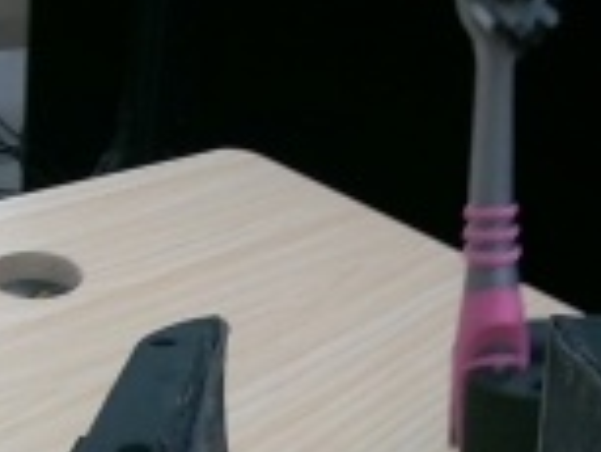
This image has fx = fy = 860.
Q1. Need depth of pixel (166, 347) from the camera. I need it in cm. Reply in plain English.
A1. I'd say 9.6 cm.

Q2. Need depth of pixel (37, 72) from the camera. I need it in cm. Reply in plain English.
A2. I'd say 150.5 cm.

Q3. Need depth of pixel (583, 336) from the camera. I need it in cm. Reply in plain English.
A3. I'd say 9.6 cm.

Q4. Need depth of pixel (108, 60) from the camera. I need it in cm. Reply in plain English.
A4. I'd say 148.6 cm.

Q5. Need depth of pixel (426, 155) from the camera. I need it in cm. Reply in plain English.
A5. I'd say 130.5 cm.

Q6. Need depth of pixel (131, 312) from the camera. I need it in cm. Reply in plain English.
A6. I'd say 43.6 cm.

